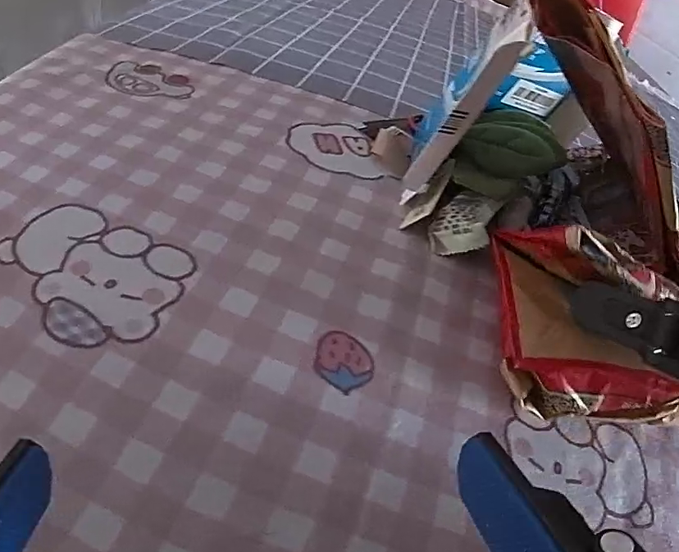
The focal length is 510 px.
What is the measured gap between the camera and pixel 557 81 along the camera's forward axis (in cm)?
28.3

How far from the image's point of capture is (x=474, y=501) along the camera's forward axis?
0.350ft

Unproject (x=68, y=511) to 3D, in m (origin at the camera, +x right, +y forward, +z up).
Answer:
(-0.073, 0.114, -0.066)

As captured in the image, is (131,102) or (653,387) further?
(131,102)

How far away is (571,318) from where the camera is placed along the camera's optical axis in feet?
0.633

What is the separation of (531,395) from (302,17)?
419 millimetres

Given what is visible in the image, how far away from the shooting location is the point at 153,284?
0.180 meters

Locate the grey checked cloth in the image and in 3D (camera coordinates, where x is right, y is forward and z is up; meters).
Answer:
(334,14), at (0.004, 0.493, 0.280)

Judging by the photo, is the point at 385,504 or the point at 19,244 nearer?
the point at 385,504

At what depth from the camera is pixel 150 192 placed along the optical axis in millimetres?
215

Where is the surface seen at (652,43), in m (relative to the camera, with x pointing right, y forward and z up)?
(0.890, 1.092, 0.635)

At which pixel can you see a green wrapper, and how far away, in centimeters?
[507,145], 23.8 centimeters

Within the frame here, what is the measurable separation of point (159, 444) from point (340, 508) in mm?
58

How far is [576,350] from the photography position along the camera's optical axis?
18.3 centimetres

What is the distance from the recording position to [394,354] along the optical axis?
18.8 cm

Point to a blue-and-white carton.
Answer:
(490, 96)

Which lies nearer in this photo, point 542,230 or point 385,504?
point 385,504

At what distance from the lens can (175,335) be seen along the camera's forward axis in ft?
0.548

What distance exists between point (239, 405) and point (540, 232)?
0.138m

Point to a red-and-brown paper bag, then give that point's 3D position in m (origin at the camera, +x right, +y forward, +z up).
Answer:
(542, 321), at (0.083, 0.194, -0.017)

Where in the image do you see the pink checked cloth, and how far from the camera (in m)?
(170, 367), 0.158 m

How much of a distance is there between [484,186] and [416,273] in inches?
2.35
